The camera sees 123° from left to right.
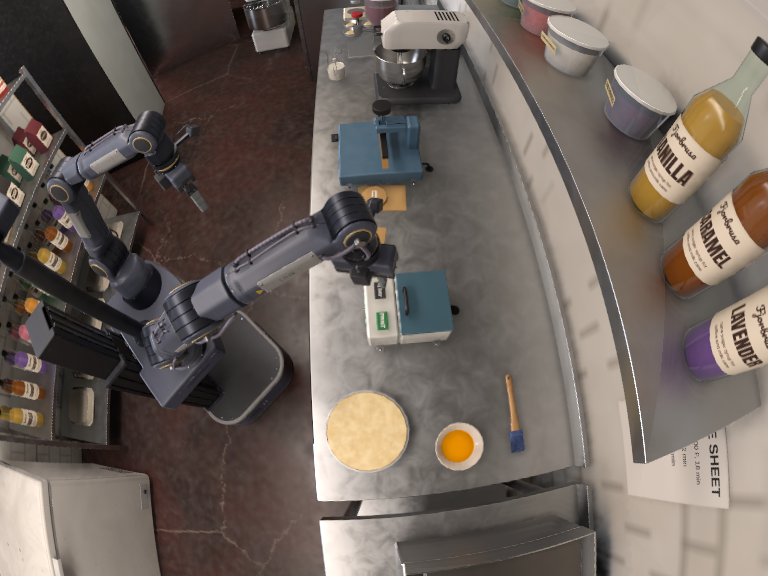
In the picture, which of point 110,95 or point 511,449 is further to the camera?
point 110,95

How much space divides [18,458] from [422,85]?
108.45 inches

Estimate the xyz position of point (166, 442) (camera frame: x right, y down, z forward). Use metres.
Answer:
(-1.226, 0.871, 1.629)

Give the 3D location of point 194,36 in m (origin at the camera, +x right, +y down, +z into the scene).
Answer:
(-2.039, -2.706, 2.802)

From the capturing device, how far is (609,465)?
0.657 meters

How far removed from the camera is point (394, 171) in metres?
1.089

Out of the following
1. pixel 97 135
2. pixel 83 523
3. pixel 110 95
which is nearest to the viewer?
pixel 83 523

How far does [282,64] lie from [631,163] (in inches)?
132.82

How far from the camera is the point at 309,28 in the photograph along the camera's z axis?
207.2cm

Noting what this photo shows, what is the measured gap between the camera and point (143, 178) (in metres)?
2.356

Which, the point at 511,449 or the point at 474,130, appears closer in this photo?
the point at 511,449

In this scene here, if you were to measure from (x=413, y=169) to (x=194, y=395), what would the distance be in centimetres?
122.2

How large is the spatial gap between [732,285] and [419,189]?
0.926 metres

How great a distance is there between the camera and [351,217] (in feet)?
1.592

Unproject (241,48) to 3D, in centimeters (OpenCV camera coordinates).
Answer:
(-153.1, -257.3, 303.5)

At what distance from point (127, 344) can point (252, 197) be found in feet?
4.922

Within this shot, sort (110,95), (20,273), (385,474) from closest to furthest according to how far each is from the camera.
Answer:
(20,273) → (385,474) → (110,95)

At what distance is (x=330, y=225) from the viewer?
503mm

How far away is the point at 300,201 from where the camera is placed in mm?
2198

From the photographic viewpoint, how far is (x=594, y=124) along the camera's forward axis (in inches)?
17.47

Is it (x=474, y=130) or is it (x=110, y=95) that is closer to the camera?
(x=474, y=130)

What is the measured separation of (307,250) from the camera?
503 mm

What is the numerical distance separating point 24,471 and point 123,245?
3.867 ft
